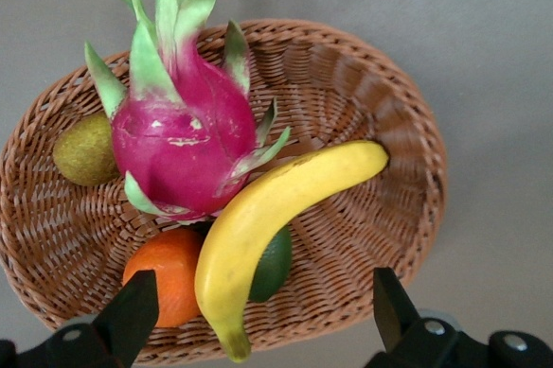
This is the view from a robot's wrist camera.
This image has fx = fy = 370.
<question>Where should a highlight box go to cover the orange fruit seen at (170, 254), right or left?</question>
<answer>Left</answer>
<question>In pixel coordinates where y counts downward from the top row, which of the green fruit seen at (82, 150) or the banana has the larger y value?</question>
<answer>The banana</answer>
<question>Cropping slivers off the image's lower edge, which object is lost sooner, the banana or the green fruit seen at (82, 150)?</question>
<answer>The banana</answer>
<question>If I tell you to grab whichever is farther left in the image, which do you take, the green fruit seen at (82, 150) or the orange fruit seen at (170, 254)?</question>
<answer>The green fruit</answer>
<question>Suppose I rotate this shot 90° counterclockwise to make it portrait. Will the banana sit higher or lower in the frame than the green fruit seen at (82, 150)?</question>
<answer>Higher</answer>
